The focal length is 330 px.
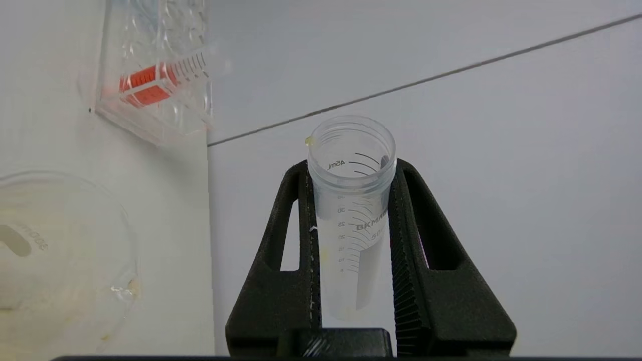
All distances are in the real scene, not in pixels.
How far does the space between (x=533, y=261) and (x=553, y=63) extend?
22.3cm

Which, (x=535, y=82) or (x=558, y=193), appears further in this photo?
(x=535, y=82)

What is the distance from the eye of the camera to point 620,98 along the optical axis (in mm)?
334

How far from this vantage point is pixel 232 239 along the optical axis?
0.417m

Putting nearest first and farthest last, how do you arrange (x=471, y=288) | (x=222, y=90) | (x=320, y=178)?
(x=471, y=288) < (x=320, y=178) < (x=222, y=90)

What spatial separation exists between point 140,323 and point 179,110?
0.661 ft

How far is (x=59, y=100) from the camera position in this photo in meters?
0.259

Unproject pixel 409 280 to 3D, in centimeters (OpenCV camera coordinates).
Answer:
(2.8, 3.1, 10.7)

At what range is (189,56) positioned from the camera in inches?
11.09

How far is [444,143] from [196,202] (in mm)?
307

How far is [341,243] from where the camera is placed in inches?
6.61

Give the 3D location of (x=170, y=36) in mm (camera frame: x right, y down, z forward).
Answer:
(-170, -166, 362)

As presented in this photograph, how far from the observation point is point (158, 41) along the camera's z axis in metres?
0.336

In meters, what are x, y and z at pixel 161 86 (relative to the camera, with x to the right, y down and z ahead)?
(-0.140, -0.085, 0.281)

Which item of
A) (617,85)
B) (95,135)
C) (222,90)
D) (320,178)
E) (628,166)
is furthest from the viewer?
(222,90)

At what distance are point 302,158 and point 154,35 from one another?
21.5cm

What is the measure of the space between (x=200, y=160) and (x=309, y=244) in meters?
0.362

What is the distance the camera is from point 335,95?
434 mm

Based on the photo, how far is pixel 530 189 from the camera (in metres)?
0.337

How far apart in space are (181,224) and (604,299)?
426mm

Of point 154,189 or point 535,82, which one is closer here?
point 154,189

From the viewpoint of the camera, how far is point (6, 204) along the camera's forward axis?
0.204 m

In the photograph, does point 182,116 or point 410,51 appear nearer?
point 182,116
